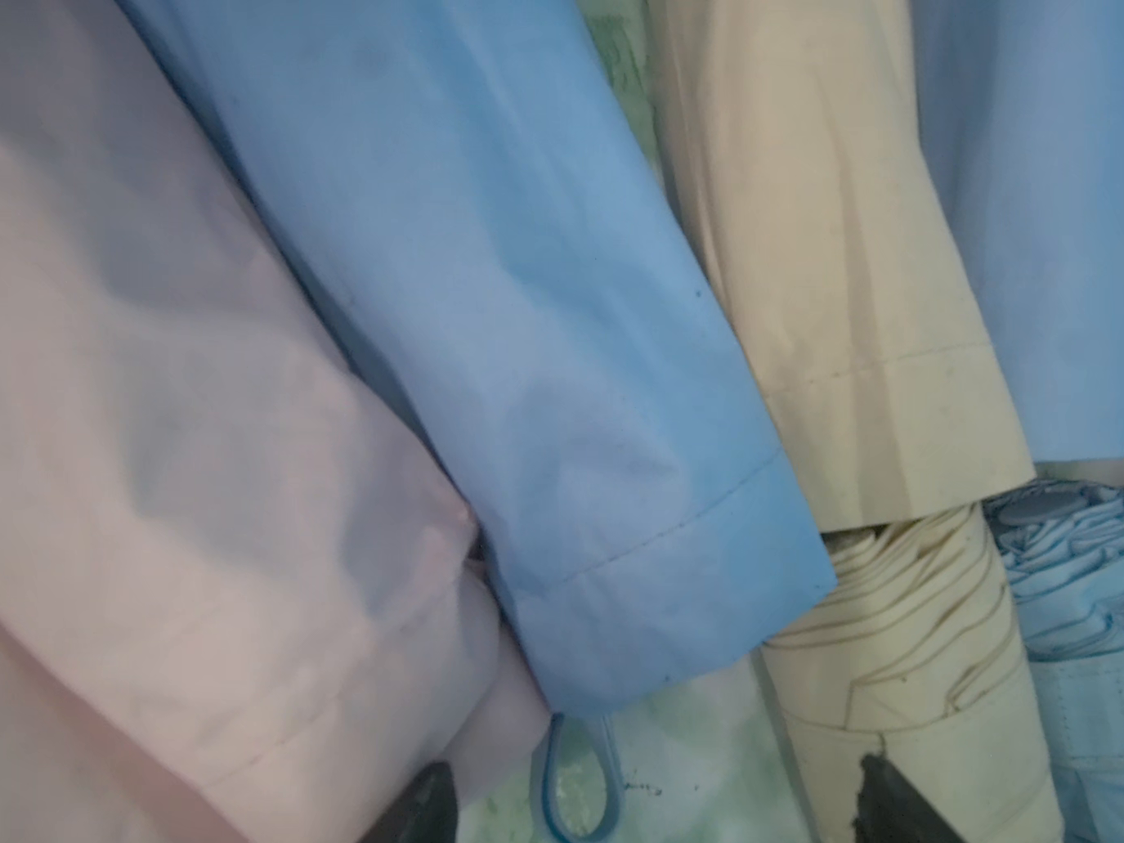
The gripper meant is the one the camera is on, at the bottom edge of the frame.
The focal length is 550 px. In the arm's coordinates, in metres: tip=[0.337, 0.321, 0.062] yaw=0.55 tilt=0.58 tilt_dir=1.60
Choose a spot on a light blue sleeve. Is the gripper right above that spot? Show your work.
Light blue sleeve: pixel (419, 131)
Spot straight below the gripper: (629, 774)
Error right in the image ≈ -0.037 m
Error up in the image ≈ 0.102 m
Image right, in the arm's axes = (cos(yaw), sin(yaw)) = (cos(0.55), sin(0.55)) = (0.853, 0.523)
Image up, in the arm's axes = (-sin(yaw), cos(yaw)) = (-0.523, 0.853)
Move = error right × image right + error up × image up = -0.037 × (0.853, 0.523) + 0.102 × (-0.523, 0.853) = (-0.085, 0.068) m
New position = tip + move = (0.337, 0.321) + (-0.085, 0.068) = (0.252, 0.389) m
Length of the move = √((-0.085)² + 0.068²) = 0.109 m
Lined up (within 0.02 m)? 0.109 ≥ 0.02, so no
